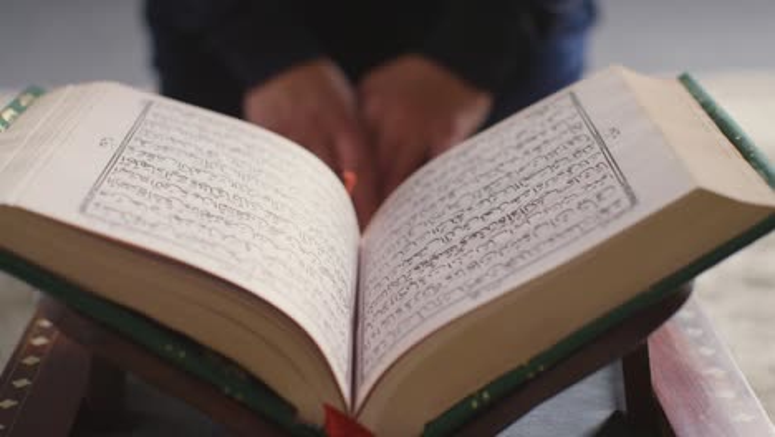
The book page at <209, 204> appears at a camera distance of 73.2 cm.
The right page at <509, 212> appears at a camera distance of 74.0 cm.
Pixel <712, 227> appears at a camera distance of 67.8 cm.
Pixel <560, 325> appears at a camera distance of 69.4 cm.
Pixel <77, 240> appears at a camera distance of 68.9 cm.
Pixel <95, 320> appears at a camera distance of 70.6 cm.
